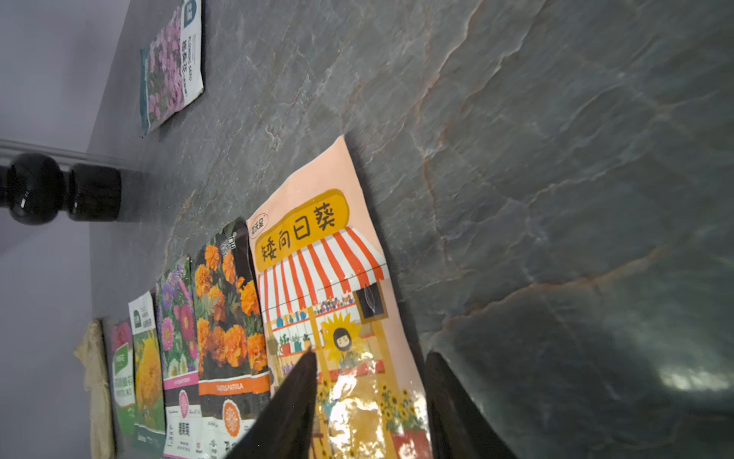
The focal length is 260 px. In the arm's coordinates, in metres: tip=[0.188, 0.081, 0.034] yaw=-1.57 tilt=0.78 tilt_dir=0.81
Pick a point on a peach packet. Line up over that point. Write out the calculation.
Peach packet: pixel (328, 285)
Going straight down, the gripper lands at: (402, 346)
Offset right in the picture ≈ -0.043 m
Offset up in the picture ≈ 0.021 m
Picture right, in the arm's axes = (cos(yaw), sin(yaw)) = (cos(-1.57), sin(-1.57)) = (0.001, -1.000)
Picture up, in the arm's axes = (-sin(yaw), cos(yaw)) = (1.000, 0.001)
Move = offset right * picture right + offset up * picture up = -0.043 * (0.001, -1.000) + 0.021 * (1.000, 0.001) = (0.021, 0.043) m
New position = tip + move = (0.188, 0.081) + (0.021, 0.043) = (0.209, 0.124) m
Length of the move = sqrt(0.021^2 + 0.043^2) = 0.048 m
Lined up before the move (within 0.02 m)? 0.048 >= 0.02, so no
